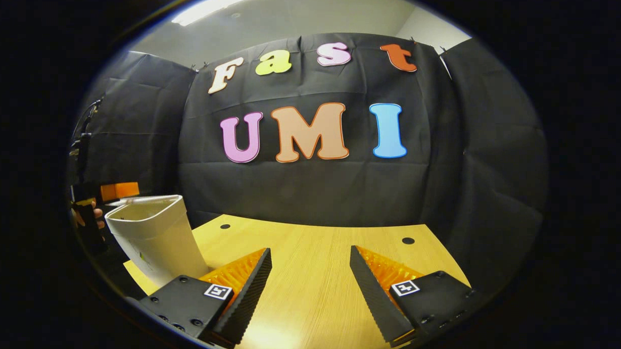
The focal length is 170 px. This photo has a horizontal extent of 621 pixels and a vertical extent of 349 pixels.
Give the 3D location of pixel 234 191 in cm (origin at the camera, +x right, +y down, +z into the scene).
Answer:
(-46.6, 11.1, 95.0)

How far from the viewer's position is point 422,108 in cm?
66.5

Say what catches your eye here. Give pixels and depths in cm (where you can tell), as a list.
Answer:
- wooden table (314,276): 41.2 cm
- bin (154,241)

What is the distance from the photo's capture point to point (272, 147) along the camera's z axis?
0.876m

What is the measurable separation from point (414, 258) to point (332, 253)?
0.317 m

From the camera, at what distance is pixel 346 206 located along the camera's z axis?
0.816 m

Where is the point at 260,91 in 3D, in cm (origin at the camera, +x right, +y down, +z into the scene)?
(-29.1, -58.5, 87.6)

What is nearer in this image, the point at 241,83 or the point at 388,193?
the point at 388,193

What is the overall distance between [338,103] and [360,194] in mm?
530

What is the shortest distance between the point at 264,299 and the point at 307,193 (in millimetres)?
620

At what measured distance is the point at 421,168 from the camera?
0.702 meters

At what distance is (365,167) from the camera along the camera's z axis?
2.545ft

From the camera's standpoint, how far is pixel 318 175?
0.833 m

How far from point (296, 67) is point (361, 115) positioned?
0.522 metres

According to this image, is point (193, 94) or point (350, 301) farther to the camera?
point (193, 94)

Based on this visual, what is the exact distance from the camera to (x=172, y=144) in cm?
104.5

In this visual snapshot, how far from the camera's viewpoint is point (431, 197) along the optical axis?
0.699 m

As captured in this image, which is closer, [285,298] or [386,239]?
[285,298]
